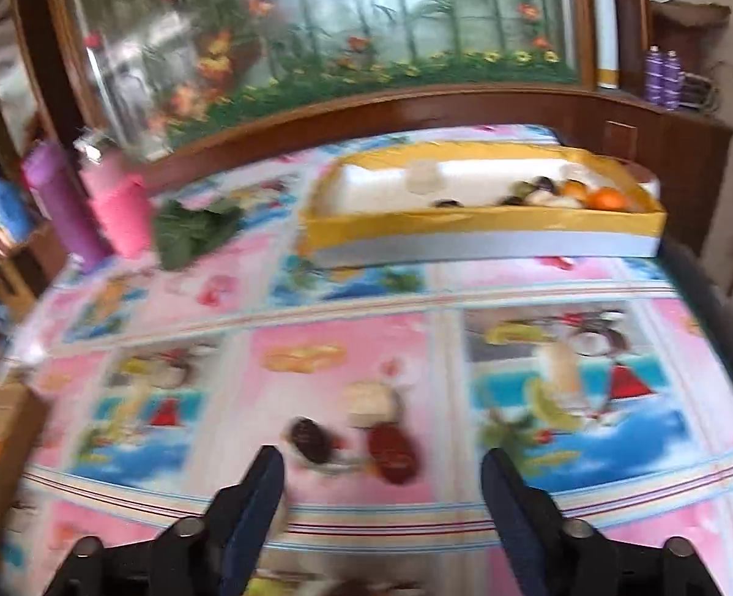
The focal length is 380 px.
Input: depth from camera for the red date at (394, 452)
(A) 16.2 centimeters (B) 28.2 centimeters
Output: A
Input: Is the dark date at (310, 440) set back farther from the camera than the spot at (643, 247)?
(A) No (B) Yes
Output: A
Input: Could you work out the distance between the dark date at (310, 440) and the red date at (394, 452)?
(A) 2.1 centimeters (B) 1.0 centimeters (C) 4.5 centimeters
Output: C
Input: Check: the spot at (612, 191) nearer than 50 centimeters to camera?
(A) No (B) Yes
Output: B
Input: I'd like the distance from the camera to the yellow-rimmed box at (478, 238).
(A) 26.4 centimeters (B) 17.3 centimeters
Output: A
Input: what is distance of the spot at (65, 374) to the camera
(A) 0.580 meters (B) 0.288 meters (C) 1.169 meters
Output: B
